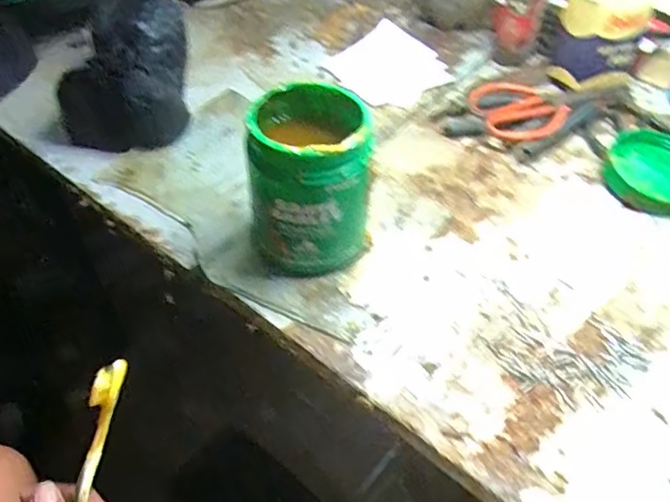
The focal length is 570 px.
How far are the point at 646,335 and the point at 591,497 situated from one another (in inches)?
5.82

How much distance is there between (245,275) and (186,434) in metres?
0.708

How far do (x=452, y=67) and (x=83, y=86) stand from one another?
443mm

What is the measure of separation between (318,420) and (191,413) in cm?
23.9

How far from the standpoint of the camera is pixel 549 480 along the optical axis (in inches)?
14.39

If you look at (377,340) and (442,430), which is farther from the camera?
(377,340)

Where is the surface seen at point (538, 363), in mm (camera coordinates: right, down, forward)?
(151, 84, 422)

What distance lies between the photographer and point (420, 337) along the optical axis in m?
0.438

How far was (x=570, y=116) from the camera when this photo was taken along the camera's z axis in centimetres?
59.5

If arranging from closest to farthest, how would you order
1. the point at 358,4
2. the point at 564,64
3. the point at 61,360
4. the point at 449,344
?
the point at 449,344 → the point at 564,64 → the point at 358,4 → the point at 61,360

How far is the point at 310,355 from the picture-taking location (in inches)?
16.77

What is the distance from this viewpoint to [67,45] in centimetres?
72.2

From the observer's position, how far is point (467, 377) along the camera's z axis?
415 mm

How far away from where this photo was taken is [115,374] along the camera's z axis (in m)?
0.360

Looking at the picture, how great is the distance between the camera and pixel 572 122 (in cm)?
59.5

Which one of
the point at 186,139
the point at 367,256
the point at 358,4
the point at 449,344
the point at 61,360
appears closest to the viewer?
the point at 449,344

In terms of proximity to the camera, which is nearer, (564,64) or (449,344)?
(449,344)

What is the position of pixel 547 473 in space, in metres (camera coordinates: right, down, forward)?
(0.138, 0.144, 0.369)

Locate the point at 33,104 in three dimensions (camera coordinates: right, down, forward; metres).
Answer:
(-0.351, -0.170, 0.656)

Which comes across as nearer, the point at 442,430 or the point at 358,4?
the point at 442,430

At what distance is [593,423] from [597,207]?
230mm

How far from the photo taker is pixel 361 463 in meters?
1.073

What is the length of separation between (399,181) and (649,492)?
1.054 ft
